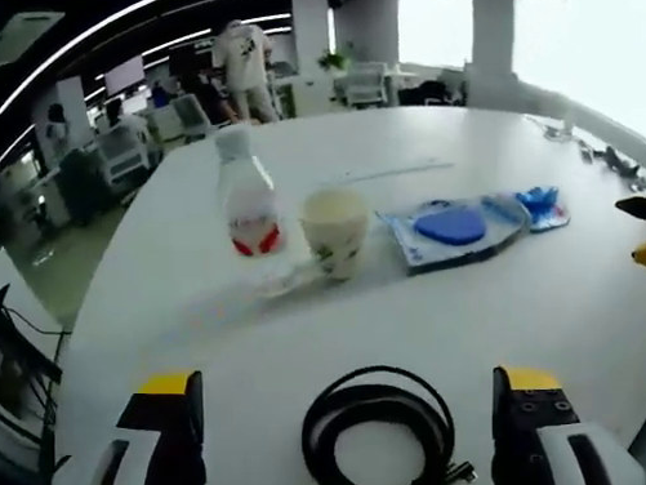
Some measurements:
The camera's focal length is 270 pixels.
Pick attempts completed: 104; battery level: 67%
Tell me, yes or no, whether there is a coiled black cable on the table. Yes, there is.
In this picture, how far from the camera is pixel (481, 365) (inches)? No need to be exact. 8
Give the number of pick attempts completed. 104 pick attempts
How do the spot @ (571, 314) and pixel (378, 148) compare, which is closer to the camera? spot @ (571, 314)
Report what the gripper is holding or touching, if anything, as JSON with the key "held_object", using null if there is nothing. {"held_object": null}
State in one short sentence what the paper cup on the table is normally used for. It is normally used for holding a drink.
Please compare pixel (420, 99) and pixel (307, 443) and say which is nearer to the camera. pixel (307, 443)
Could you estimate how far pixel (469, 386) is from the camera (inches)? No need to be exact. 7
